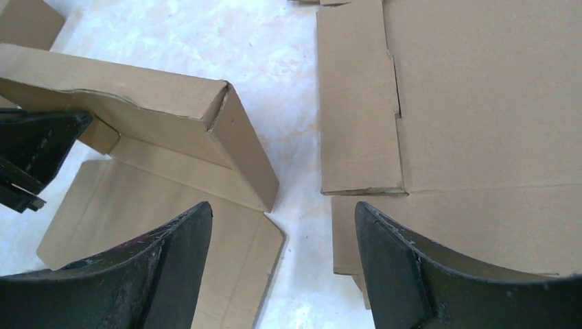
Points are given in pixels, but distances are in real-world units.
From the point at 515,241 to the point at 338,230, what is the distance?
116mm

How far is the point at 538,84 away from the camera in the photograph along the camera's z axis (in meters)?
0.220

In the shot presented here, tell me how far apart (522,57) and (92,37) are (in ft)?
1.598

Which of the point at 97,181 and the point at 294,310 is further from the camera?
the point at 97,181

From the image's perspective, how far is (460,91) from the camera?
0.232 metres

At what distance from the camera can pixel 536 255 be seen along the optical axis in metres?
0.190

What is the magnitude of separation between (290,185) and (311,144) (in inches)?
1.71

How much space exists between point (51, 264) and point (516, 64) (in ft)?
1.540

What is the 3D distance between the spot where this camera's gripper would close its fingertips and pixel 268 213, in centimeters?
12.2

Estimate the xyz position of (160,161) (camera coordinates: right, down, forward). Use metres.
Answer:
(-0.137, -0.005, 0.311)

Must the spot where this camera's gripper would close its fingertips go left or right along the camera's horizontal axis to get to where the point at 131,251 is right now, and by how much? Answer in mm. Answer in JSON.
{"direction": "left", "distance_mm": 41}

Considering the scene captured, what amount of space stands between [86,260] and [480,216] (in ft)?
0.737

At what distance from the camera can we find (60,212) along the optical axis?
0.323 meters

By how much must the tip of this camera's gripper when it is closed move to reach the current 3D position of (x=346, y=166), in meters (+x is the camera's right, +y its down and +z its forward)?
(0.047, -0.021, 0.080)

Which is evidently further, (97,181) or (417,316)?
(97,181)

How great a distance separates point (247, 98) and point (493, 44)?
0.222m

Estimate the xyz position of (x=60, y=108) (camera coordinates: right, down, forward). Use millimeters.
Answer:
(-192, -48, 245)

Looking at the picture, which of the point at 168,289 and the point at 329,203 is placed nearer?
the point at 168,289

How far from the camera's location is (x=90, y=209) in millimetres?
315

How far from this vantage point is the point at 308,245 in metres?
0.252

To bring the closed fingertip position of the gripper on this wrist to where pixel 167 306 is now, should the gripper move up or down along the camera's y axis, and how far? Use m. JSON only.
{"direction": "down", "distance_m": 0.024}

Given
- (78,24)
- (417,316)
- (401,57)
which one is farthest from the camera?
(78,24)

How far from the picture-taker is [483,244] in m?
0.199

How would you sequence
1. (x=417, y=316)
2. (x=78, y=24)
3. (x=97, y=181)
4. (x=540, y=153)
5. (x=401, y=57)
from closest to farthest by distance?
1. (x=417, y=316)
2. (x=540, y=153)
3. (x=401, y=57)
4. (x=97, y=181)
5. (x=78, y=24)

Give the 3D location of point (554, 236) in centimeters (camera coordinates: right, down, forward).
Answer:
(17.1, 4.5, 19.1)

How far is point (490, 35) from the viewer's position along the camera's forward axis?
238 millimetres

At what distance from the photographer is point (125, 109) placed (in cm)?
18.8
